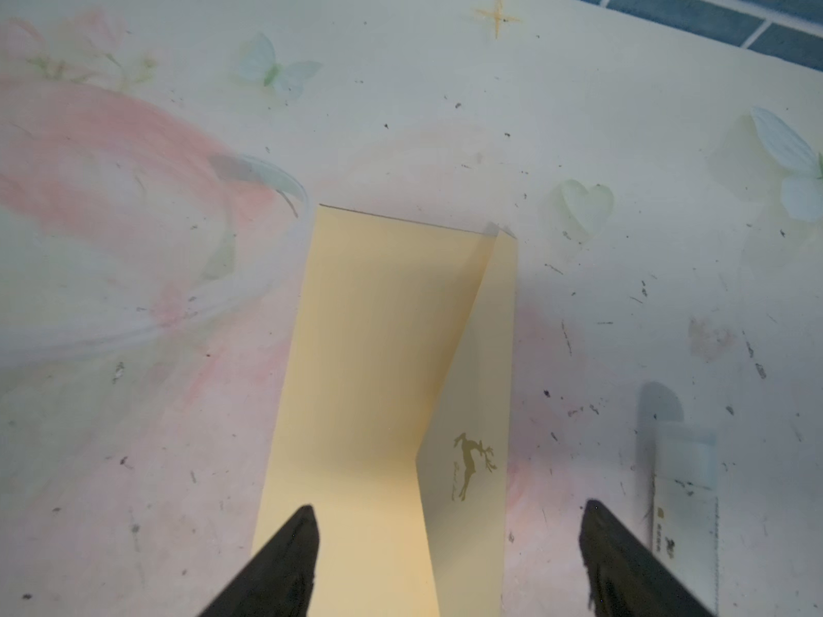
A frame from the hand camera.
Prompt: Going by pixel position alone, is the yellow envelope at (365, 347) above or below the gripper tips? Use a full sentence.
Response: The yellow envelope at (365, 347) appears above the gripper tips in the 2D image.

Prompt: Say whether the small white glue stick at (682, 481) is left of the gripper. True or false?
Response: false

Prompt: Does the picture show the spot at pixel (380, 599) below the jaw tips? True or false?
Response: True.

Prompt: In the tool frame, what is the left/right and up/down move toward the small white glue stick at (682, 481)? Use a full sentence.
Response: The gripper should go 11.1 centimetres to the right and 4.5 centimetres down.

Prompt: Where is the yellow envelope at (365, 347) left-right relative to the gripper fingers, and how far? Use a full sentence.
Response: Measured sideways from the fingers, the position of the yellow envelope at (365, 347) is 3.8 centimetres to the left.

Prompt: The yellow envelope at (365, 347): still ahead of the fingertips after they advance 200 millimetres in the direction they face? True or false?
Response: false

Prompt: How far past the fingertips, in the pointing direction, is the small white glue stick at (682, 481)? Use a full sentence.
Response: The approach-axis offset between the TCP and the small white glue stick at (682, 481) is 5.0 centimetres.

